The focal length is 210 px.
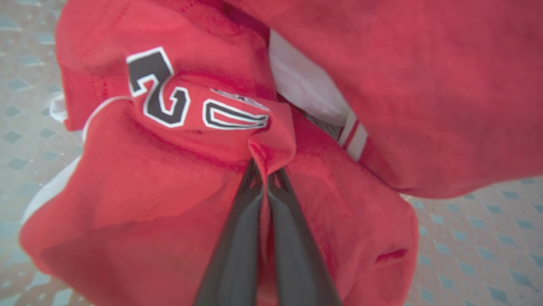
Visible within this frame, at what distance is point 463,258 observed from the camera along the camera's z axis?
0.19m

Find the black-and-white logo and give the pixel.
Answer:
(154,103)

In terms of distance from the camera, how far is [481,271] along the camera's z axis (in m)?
0.19

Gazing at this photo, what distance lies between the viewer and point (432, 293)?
0.625ft

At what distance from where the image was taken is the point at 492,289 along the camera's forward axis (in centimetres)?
19.2

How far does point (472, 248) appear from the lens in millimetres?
191
